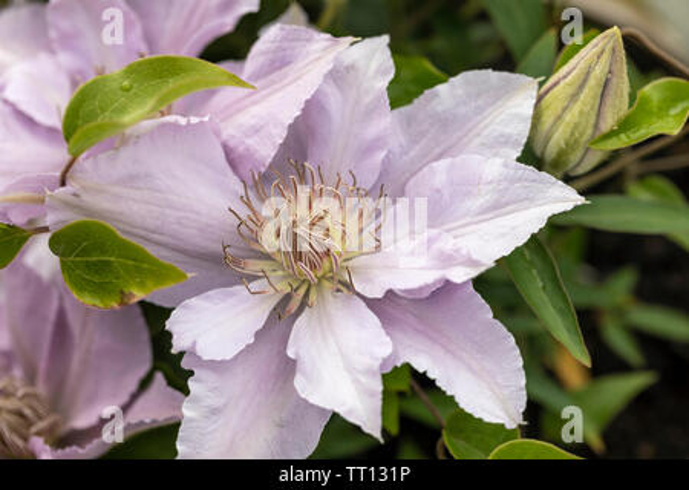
- would the flower bud at [581, 106] be more than 1 cm across
Answer yes or no.
- yes
- What's the span of the flower bud at [581, 106] along its longest direction?
- 4.3 cm
- How wide is the flower center at [305, 231], so I know how far to open the claw?
- 4.5 cm
- how far away is the small green leaflet at [137, 97] from the camera in this shot
- 30.3 cm
